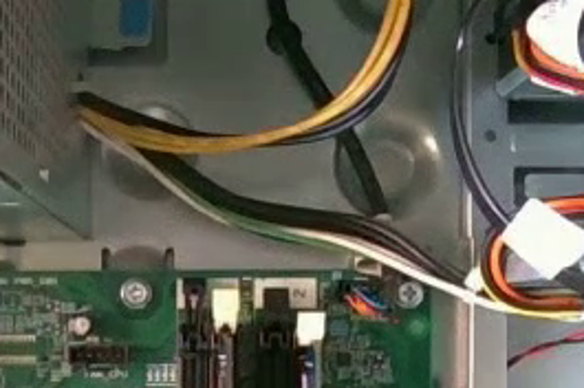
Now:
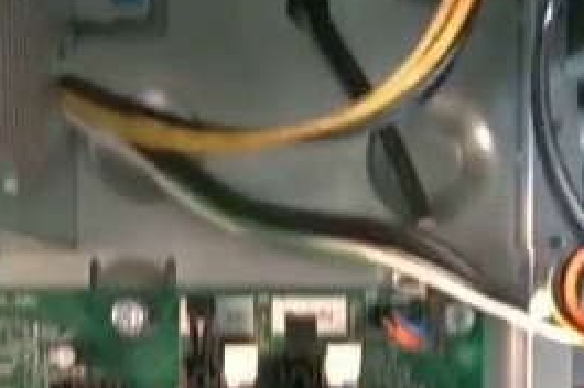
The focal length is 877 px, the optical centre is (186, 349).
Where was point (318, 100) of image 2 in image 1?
[290, 112]
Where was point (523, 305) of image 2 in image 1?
[461, 281]
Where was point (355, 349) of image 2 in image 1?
[320, 315]
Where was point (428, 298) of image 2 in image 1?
[384, 277]
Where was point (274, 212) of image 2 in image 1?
[255, 206]
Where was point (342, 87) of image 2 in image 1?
[311, 102]
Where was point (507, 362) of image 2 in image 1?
[454, 335]
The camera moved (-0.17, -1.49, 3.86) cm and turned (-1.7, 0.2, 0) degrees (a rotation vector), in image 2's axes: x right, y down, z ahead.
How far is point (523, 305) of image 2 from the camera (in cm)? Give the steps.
In image 1: (461, 281)
Lens distortion: small
With the camera's turn undone = (461, 281) rotated by (1.7, -0.2, 0) degrees = (458, 255)
Parallax in x = 458 - 523 = -65 px
Pixels from centre = 458 - 186 = 272 px
Depth = (focal length * move right - pixels from centre * move ahead) / parallax = (877 * (-0.17) - 272 * 3.86) / (-65) = (-149.09 - 1049.92) / (-65) = -1199.01 / (-65) = 18.4 cm
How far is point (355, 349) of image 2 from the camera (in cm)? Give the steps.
In image 1: (320, 315)
Lens distortion: small
With the camera's turn undone = (320, 315) rotated by (1.7, -0.2, 0) degrees = (317, 289)
Parallax in y = 289 - 349 = -60 px
Pixels from centre = 289 - 349 = -60 px
Depth = (focal length * move down - pixels from centre * move ahead) / parallax = (877 * (-1.49) - (-60) * 3.86) / (-60) = (-1306.73 - (-231.6)) / (-60) = -1075.13 / (-60) = 17.9 cm
